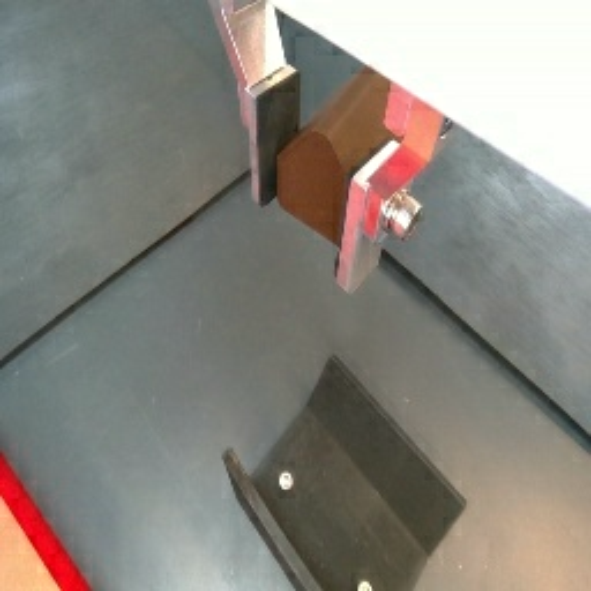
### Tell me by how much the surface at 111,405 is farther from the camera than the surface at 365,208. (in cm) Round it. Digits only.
19

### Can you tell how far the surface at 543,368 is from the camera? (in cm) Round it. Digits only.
30

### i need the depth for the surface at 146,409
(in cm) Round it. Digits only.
30

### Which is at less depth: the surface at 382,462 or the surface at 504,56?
surface at 504,56

